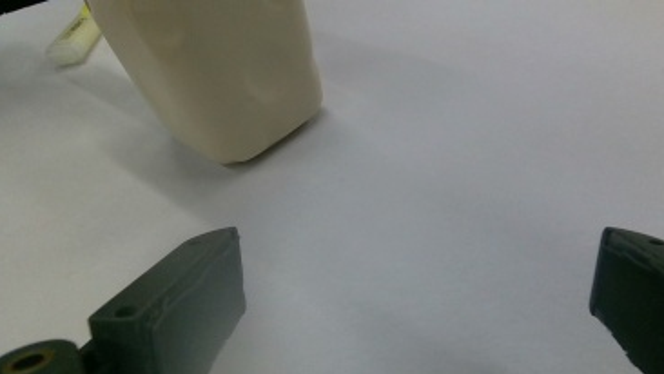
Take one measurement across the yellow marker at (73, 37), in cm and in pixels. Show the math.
Actual span ≈ 3.0 cm
Endpoints: (64, 29), (90, 51)
Span in pixels = √((90 − 64)² + (51 − 29)²) = 34 px
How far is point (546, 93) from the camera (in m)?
0.24
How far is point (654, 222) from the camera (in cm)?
16.8
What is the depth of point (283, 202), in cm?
19.7
